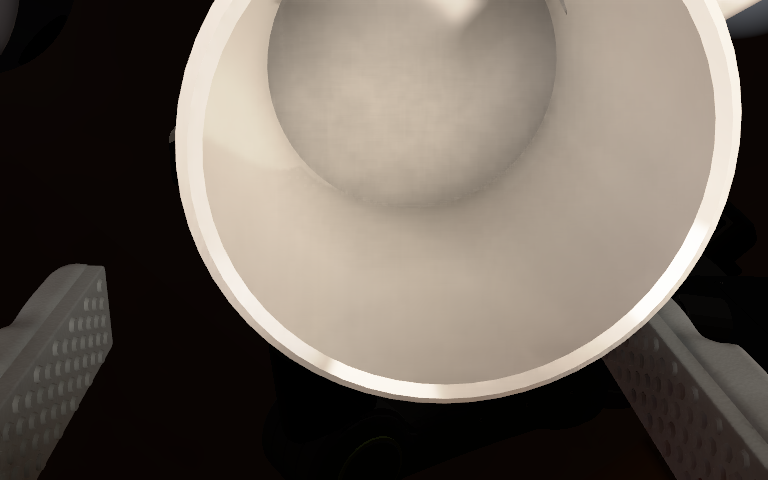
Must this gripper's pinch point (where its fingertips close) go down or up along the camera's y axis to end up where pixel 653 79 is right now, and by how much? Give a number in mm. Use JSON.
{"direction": "up", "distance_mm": 45}

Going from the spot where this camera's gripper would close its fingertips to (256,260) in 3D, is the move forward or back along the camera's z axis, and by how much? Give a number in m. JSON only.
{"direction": "back", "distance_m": 0.034}

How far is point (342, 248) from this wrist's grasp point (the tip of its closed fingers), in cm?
1.6

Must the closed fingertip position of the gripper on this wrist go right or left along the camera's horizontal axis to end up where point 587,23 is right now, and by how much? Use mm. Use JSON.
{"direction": "right", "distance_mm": 49}

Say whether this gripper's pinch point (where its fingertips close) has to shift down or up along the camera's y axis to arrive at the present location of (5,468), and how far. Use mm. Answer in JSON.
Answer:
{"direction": "down", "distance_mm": 19}

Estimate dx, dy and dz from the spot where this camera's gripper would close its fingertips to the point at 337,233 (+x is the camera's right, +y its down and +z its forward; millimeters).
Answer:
(-6, -17, 11)

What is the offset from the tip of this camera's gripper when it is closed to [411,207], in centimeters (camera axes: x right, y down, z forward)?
(1.3, -2.5, 4.2)

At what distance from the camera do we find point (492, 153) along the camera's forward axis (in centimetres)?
20.0

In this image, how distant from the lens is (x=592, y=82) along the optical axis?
0.17 m

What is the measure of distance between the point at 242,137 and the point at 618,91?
7.8 centimetres

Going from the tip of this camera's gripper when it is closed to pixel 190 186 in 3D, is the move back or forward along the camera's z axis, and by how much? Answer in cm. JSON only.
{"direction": "back", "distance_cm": 5.3}

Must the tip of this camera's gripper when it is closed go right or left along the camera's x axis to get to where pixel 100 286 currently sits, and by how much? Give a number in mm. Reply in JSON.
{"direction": "left", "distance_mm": 54}

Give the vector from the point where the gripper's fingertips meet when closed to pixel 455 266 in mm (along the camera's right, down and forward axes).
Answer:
(22, -10, 7)

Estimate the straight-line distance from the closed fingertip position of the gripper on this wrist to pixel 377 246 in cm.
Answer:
2.1

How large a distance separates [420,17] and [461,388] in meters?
0.10

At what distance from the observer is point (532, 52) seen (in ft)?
0.62

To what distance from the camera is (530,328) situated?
13.9 cm

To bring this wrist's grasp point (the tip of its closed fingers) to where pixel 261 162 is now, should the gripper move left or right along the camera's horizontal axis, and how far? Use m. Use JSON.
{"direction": "left", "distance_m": 0.022}

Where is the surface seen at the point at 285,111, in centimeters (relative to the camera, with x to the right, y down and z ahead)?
(-2.6, -3.4, 19.3)

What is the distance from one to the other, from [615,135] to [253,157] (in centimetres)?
7.7
